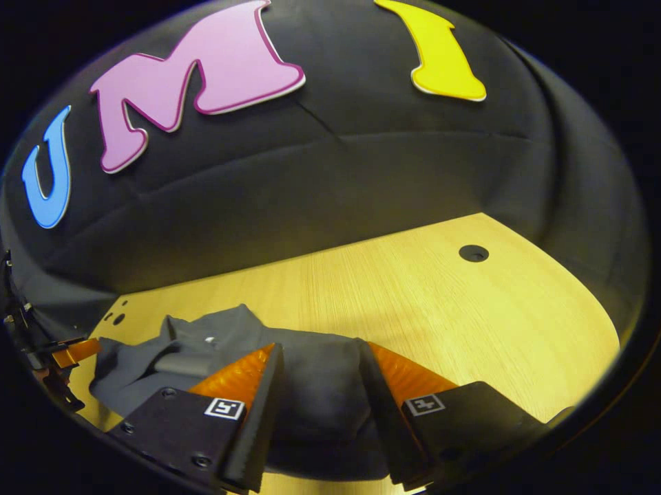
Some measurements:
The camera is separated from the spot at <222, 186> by 291 millimeters.
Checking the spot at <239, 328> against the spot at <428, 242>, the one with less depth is the spot at <239, 328>.
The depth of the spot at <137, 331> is 313 millimeters.
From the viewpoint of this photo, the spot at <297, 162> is 290 millimeters away.
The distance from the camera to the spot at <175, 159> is 240 millimeters.
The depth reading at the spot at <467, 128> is 273 millimeters.
